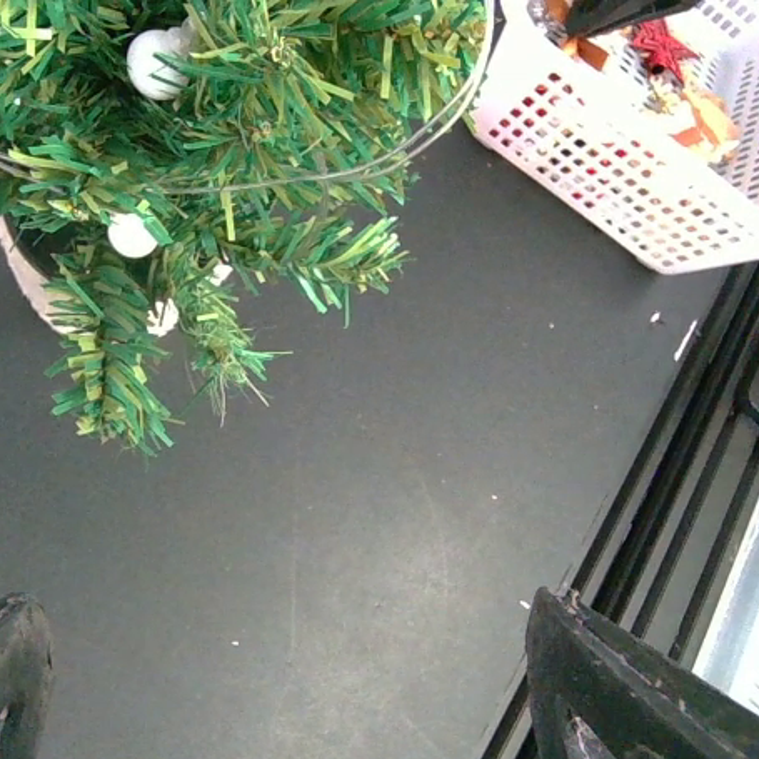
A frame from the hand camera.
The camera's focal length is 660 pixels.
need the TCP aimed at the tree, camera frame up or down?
Up

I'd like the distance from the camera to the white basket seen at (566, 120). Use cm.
39.4cm

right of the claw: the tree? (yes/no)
No

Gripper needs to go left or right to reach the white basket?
Right

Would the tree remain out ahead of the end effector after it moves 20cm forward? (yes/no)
No

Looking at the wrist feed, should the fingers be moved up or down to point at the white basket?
Up

